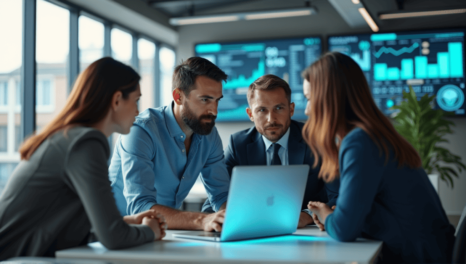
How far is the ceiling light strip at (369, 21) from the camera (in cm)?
486.5
